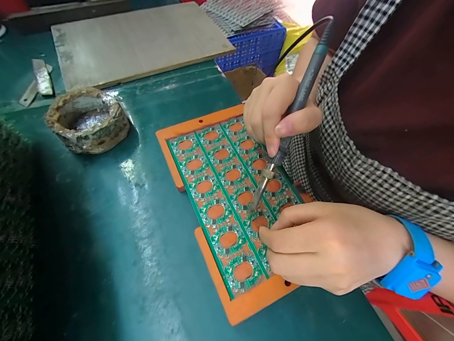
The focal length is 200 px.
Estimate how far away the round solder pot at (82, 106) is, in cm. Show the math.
Opposite edges: (45, 121), (129, 122)
Real span ≈ 11.4 cm
Span in pixels = sqrt((129 - 45)^2 + (122 - 121)^2) = 84 px
Distance from the camera = focal length * real span / span in pixels = 200 * 11.4 / 84 = 27.1 cm
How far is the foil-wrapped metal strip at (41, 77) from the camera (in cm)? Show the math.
Opposite edges: (39, 59), (46, 96)
Real span ≈ 6.3 cm
Span in pixels = sqrt((46 - 39)^2 + (96 - 59)^2) = 38 px
Distance from the camera = focal length * real span / span in pixels = 200 * 6.3 / 38 = 33.2 cm
